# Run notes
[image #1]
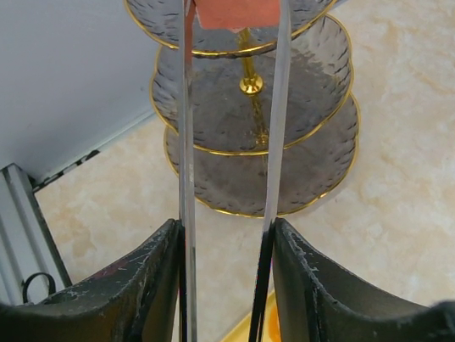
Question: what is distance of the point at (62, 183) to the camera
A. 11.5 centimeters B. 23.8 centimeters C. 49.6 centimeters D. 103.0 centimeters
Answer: C

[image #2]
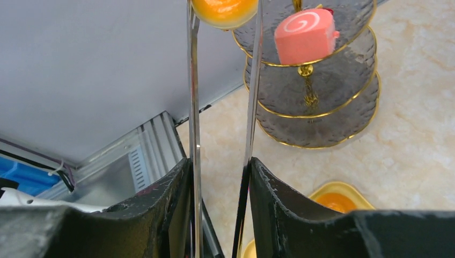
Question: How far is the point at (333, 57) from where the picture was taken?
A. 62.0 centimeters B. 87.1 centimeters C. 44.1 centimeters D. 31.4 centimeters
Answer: D

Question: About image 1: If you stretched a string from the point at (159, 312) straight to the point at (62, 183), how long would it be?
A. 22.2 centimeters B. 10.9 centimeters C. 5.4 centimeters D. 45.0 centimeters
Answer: D

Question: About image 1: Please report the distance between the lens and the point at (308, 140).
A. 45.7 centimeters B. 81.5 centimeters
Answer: A

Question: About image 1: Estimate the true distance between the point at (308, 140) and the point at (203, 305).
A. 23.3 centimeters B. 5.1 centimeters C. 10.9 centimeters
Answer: A

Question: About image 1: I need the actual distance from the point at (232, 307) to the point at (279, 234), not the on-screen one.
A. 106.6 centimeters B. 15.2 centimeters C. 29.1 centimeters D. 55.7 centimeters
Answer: C

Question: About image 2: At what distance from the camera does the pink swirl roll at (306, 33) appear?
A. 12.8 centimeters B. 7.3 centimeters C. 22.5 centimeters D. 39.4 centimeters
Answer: C

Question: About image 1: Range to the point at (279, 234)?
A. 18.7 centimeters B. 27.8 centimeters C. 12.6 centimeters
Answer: C

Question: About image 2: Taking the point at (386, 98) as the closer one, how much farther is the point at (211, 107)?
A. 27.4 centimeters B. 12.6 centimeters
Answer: B

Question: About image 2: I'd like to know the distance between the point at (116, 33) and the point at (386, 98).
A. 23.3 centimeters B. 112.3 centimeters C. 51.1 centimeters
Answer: C

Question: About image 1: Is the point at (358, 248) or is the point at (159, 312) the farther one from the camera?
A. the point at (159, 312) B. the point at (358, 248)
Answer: B

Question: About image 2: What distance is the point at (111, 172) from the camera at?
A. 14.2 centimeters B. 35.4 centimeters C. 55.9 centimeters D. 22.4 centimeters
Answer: C

